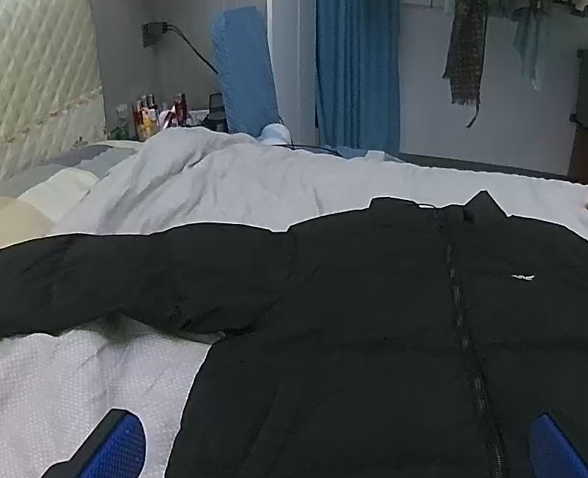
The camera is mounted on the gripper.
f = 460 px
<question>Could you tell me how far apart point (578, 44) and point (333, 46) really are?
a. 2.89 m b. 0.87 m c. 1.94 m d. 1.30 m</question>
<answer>d</answer>
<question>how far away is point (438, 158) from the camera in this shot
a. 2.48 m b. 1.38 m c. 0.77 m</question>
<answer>a</answer>
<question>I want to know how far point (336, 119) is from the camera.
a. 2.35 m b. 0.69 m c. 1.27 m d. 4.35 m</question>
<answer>a</answer>
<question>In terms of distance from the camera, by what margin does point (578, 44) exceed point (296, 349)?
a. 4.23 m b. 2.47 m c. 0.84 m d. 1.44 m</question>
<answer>d</answer>
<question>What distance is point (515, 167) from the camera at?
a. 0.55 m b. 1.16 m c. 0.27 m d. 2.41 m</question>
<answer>d</answer>
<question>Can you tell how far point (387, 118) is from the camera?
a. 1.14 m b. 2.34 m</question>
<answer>b</answer>
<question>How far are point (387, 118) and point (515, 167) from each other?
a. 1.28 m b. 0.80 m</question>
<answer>b</answer>
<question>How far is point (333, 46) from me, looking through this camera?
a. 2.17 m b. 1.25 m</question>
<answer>a</answer>
